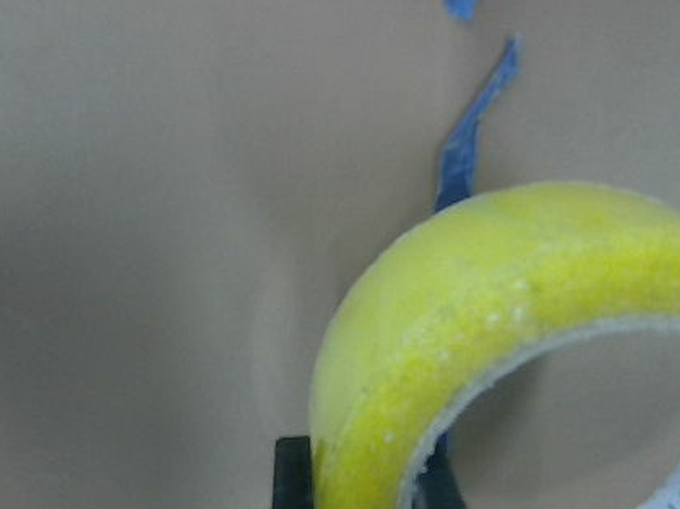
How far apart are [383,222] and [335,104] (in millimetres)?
32

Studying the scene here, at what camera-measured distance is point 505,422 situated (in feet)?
0.717

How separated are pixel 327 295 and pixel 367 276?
0.091 ft

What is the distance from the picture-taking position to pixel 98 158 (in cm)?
18.2

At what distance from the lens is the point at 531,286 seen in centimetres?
12.2

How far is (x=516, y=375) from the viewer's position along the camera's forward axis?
21.5 cm

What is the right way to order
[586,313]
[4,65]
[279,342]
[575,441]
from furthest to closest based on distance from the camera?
[575,441] > [279,342] > [4,65] > [586,313]

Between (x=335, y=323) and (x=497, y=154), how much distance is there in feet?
0.201

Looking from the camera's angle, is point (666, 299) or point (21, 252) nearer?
point (666, 299)

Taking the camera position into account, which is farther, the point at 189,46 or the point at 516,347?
the point at 189,46

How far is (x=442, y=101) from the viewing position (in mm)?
191

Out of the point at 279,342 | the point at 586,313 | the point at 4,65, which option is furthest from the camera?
the point at 279,342

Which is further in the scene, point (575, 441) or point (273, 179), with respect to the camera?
point (575, 441)

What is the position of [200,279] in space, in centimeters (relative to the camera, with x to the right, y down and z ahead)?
(-3.6, 0.6, 19.4)

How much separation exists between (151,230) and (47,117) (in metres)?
0.036

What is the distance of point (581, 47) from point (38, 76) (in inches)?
5.13

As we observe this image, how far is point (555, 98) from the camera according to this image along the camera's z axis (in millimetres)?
195

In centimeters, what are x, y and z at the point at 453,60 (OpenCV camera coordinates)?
(2.7, -4.7, 18.9)

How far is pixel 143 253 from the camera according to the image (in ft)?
0.624

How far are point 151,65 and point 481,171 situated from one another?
0.085 m

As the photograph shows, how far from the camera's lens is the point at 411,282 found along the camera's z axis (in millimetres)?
144

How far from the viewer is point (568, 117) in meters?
0.197

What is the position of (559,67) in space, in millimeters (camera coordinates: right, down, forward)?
(54, -46, 193)
